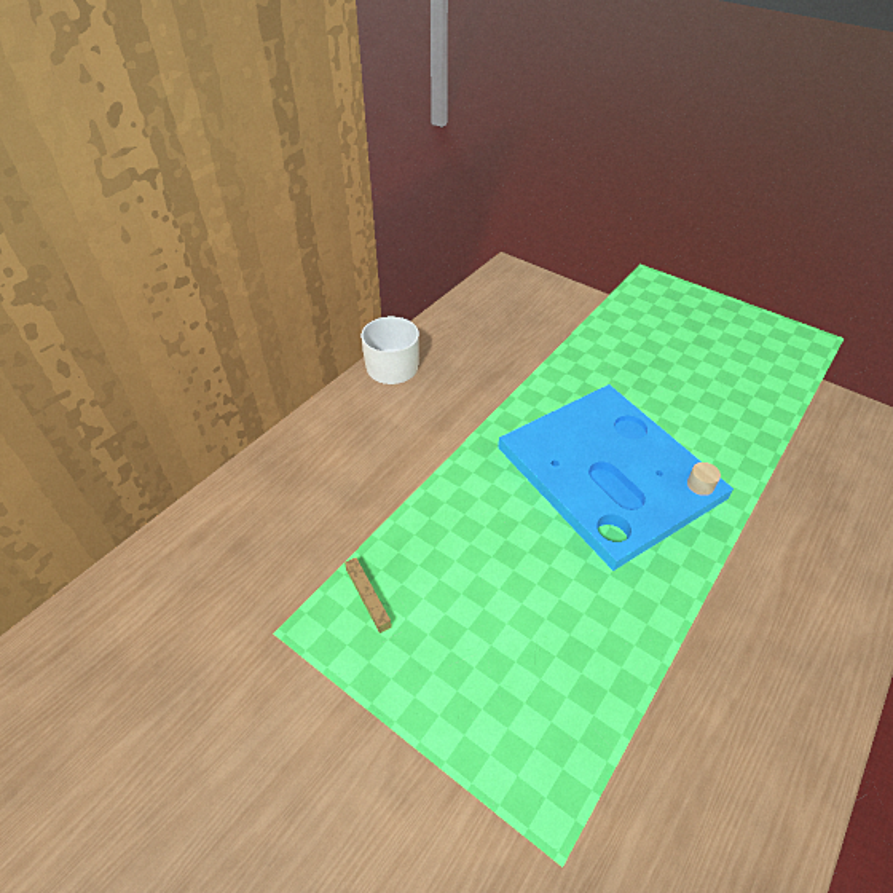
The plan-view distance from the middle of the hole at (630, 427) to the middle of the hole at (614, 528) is 11.8 centimetres.
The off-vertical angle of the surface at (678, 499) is 90°.
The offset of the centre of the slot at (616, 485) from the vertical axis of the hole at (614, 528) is 4.5 centimetres.
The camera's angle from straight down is 42°.
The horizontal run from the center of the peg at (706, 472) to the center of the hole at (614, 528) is 9.3 centimetres.
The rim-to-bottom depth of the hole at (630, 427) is 0.7 centimetres.
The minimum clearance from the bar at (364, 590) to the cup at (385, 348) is 21.1 centimetres.
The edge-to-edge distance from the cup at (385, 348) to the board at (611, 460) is 12.6 centimetres.
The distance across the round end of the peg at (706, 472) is 2.3 centimetres.
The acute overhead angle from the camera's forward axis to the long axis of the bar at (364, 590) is 30°.
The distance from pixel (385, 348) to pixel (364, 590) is 29.2 centimetres.
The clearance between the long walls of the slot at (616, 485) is 2.7 centimetres.
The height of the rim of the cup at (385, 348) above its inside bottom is 4.0 centimetres.
